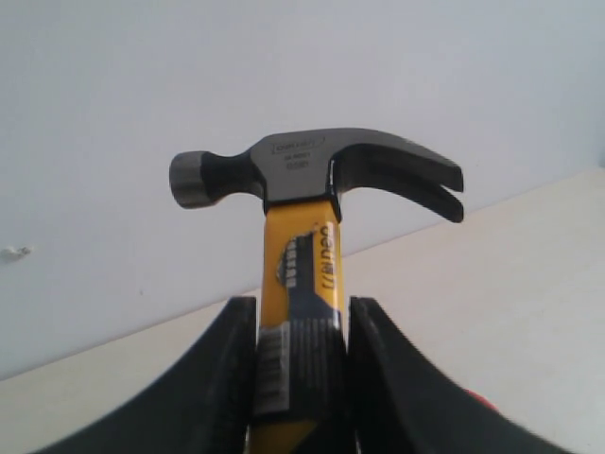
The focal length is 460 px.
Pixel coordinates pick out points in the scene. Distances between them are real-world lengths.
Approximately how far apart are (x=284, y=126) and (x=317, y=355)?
0.372 m

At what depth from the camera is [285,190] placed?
123mm

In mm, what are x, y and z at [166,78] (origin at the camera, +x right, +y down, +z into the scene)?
(-104, -99, 363)

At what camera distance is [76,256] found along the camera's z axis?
399 millimetres

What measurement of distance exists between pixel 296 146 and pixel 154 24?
25.1cm

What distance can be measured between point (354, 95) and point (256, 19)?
13.6 centimetres

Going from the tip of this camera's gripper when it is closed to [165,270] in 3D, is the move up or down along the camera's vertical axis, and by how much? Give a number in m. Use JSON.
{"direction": "down", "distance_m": 0.030}

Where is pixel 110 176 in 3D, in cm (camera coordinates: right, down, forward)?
(-15.4, -2.4, 37.9)

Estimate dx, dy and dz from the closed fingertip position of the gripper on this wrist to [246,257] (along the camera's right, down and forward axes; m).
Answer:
(-0.061, 0.024, 0.385)

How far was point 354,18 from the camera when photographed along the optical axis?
42.7cm

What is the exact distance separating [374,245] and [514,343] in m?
0.204

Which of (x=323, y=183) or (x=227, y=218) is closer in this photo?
(x=323, y=183)

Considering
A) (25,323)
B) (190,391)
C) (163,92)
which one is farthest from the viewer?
(25,323)

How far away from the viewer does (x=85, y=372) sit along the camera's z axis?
1.396 feet

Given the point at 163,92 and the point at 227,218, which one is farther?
the point at 227,218

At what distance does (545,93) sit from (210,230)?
500mm

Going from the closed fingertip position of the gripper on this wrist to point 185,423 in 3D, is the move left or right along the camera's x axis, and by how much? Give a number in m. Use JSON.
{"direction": "left", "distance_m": 0.017}

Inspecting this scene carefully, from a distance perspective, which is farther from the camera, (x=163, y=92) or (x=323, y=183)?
(x=163, y=92)

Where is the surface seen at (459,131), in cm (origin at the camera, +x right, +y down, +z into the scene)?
(20.2, -9.4, 59.2)

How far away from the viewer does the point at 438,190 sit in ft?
0.494

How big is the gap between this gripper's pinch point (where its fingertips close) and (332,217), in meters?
0.030

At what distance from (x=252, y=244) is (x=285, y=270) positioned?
0.400m

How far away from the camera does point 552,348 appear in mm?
478

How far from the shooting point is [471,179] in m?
0.660

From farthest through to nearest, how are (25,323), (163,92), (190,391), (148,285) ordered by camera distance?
1. (148,285)
2. (25,323)
3. (163,92)
4. (190,391)

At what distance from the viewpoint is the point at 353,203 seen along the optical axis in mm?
555

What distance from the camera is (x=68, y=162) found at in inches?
14.04
